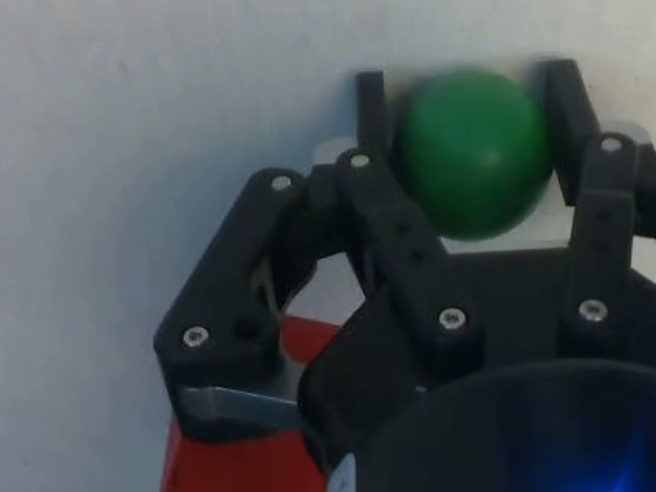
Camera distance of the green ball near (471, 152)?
Approximately 227 mm.
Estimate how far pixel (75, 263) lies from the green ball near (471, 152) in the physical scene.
Straight line: 137 mm.
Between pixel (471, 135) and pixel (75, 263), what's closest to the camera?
Closer: pixel (471, 135)
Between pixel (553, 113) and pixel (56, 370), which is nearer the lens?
That's pixel (553, 113).
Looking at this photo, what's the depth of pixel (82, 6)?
Somewhere near 243 mm.
